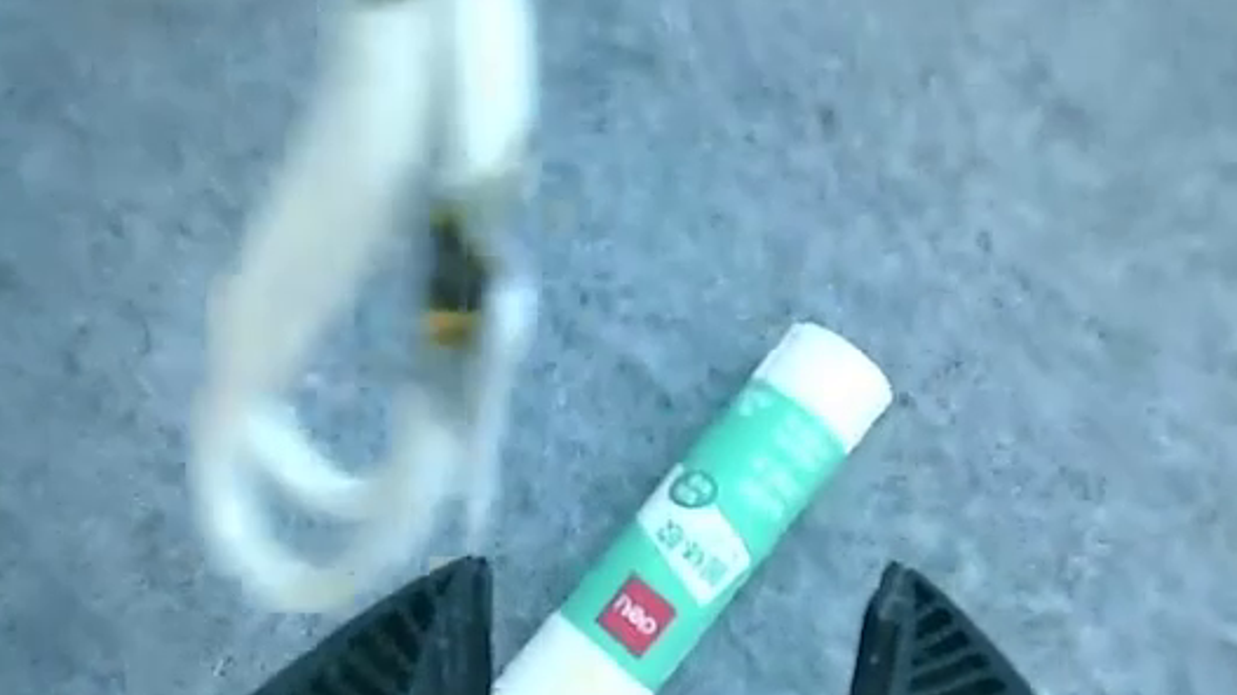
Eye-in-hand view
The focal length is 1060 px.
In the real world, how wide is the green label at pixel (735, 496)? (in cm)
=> Around 1.9 cm.
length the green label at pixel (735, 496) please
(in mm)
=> Around 47 mm.
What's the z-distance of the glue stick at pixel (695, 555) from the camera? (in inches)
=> Around 6.2 in.
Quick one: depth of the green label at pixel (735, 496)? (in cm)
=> Around 15.9 cm.
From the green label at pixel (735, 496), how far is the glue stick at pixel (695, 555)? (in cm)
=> Around 1.1 cm.
